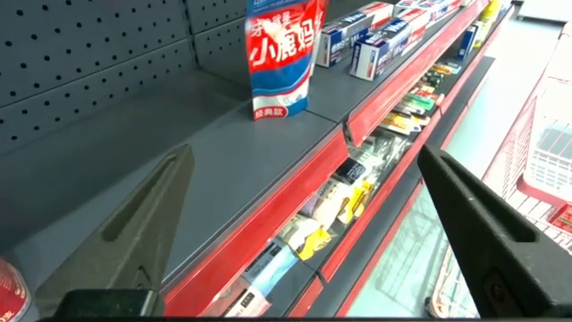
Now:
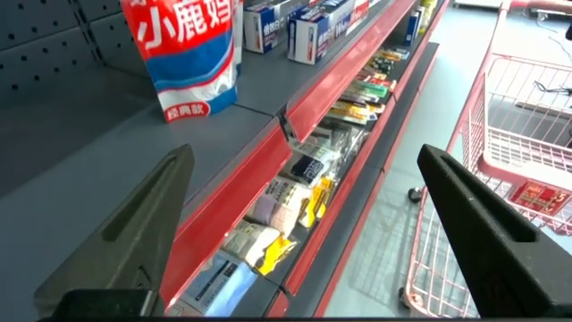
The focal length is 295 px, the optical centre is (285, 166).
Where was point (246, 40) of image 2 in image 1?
[317, 57]
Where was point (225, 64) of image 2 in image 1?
[304, 79]
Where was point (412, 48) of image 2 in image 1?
[464, 63]
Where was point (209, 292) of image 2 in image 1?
[256, 267]
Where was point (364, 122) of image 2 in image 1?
[407, 133]
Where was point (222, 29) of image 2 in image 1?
[305, 52]
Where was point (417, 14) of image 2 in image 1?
[474, 29]
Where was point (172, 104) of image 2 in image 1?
[260, 106]
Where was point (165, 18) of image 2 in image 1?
[271, 45]
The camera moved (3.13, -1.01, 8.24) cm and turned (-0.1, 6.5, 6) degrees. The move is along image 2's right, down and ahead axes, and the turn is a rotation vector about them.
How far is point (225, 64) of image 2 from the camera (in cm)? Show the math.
Same point in image 1: (304, 79)
Lens distortion: small
Without the rotation = (304, 79) rotated by (0.1, -6.5, -6) degrees = (261, 79)
Parallax in x = 261 − 225 = 36 px
Pixels from centre = 261 − 285 = -24 px
Depth = (focal length × move right − pixels from centre × move ahead) / parallax = (295 × 3.13 − (-24) × 8.24) / 36 = (923.35 − (-197.76)) / 36 = 1121.11 / 36 = 31.1 cm
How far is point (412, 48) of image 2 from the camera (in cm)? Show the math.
Same point in image 1: (464, 63)
Lens distortion: small
Without the rotation = (464, 63) rotated by (0.1, -6.5, -6) degrees = (410, 53)
Parallax in y = 53 − 48 = 5 px, too small to triangulate
Depth ≈ 137.8 cm
